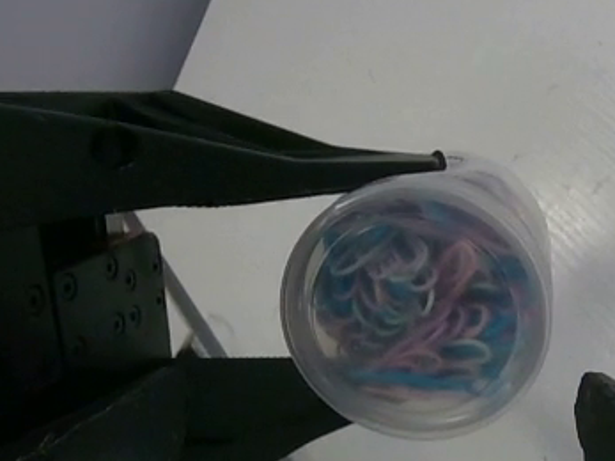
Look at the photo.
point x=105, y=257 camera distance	17.7 cm
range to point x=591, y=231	33.4 cm
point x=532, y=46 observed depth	35.8 cm
